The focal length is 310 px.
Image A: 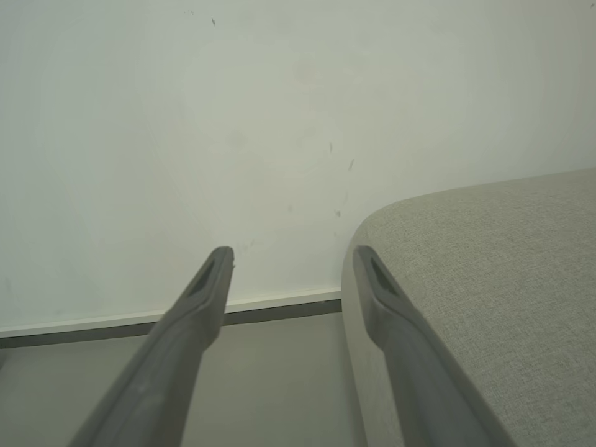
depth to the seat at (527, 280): 23.1 cm.
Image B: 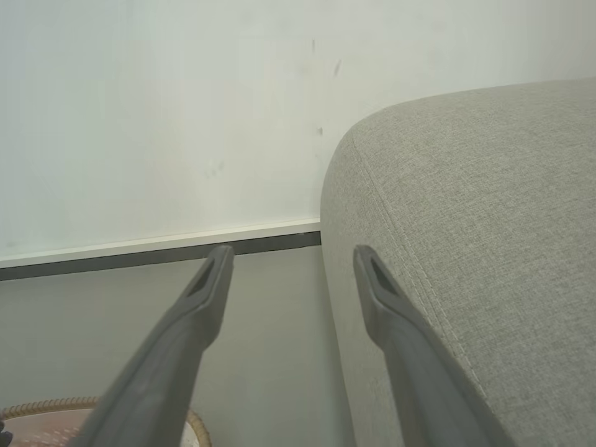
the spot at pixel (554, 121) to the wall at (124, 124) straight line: 55.5 cm.
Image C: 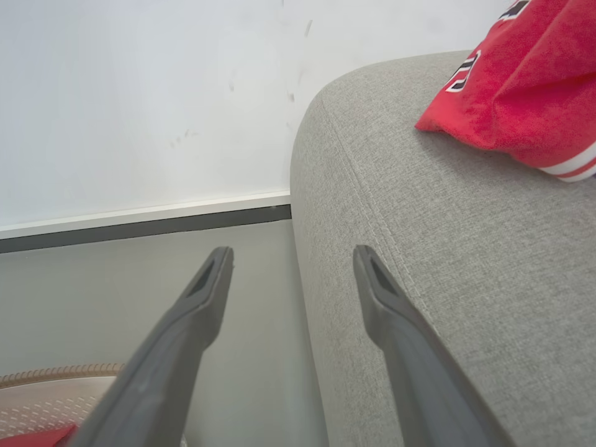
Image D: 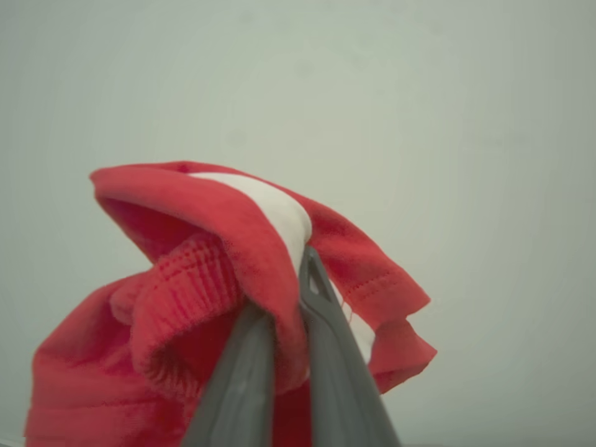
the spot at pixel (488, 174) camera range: 54.2 cm.
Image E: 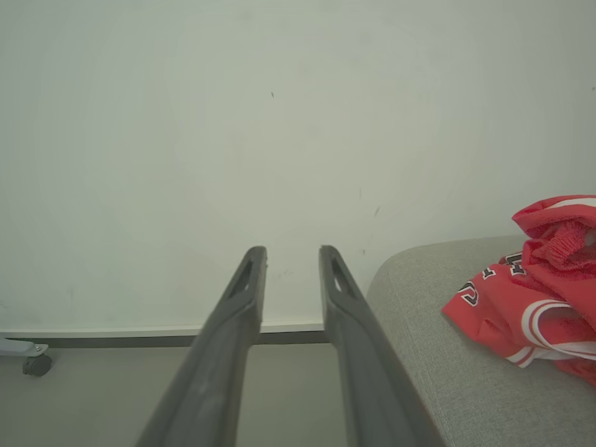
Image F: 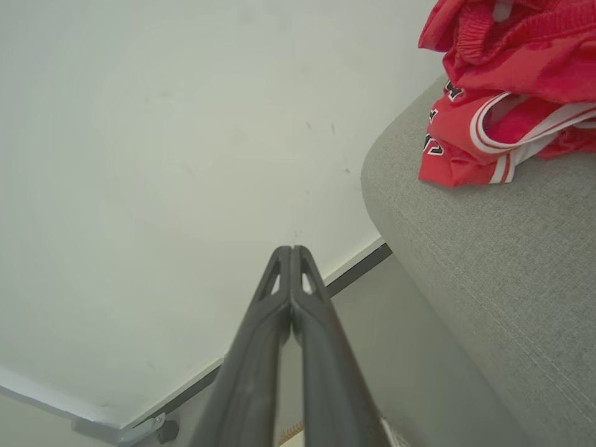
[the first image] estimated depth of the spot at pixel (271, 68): 47.7 cm.
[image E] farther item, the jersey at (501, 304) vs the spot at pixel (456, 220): The spot at pixel (456, 220).
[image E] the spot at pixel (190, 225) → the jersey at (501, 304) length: 60.9 cm.
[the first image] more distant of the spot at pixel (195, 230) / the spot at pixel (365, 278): The spot at pixel (195, 230).
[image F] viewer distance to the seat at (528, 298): 18.9 cm.
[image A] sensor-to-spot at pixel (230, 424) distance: 52.1 cm.
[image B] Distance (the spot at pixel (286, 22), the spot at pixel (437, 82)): 23.6 cm.
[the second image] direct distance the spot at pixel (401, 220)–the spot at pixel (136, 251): 60.8 cm.
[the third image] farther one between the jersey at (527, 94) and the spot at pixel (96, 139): The spot at pixel (96, 139).
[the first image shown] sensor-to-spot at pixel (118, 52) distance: 47.2 cm.
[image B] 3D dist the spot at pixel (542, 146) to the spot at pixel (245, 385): 46.6 cm.
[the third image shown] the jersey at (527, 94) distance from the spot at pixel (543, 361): 10.8 cm.
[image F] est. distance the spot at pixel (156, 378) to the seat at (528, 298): 102.6 cm.
